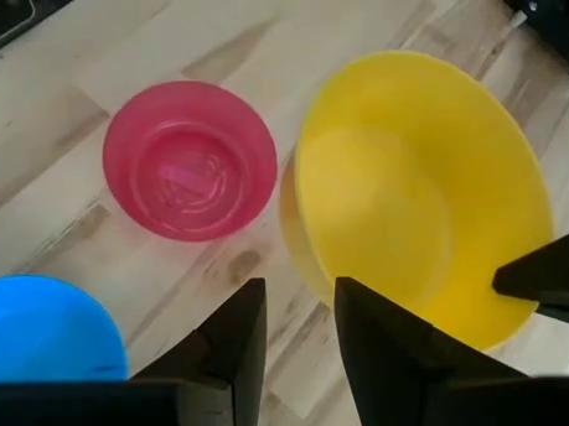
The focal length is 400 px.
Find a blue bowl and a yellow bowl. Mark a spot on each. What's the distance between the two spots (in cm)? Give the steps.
Blue bowl: pixel (19, 330), depth ≈ 26.0 cm
Yellow bowl: pixel (415, 208), depth ≈ 19.2 cm
Difference across the image ≈ 24.5 cm
Depth difference = 26.0 − 19.2 = 6.8 cm
Straight-line distance = √(difference across the image² + depth difference²) = √(24.5² + 6.8²) = 25.4 cm
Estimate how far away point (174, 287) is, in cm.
29.6
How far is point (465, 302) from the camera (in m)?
0.174
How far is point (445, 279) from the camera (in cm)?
18.7
